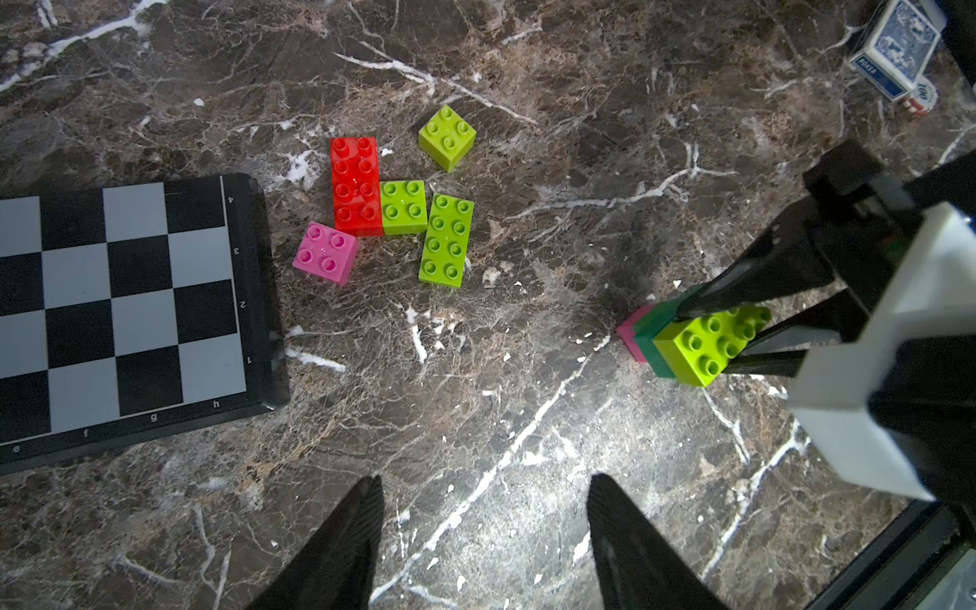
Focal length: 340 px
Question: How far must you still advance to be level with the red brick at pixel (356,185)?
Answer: 19 centimeters

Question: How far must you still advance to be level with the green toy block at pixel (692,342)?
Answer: 10 centimeters

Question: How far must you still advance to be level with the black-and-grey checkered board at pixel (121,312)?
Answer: 11 centimeters

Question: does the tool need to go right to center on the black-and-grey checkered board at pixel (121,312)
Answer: no

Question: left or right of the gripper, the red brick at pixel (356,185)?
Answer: left

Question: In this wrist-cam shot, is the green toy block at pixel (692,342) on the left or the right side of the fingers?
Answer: right

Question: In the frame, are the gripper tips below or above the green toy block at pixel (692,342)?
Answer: below

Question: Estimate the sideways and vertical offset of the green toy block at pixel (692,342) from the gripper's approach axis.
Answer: 12 centimeters right; 2 centimeters down

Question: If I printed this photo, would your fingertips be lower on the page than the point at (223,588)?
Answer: no

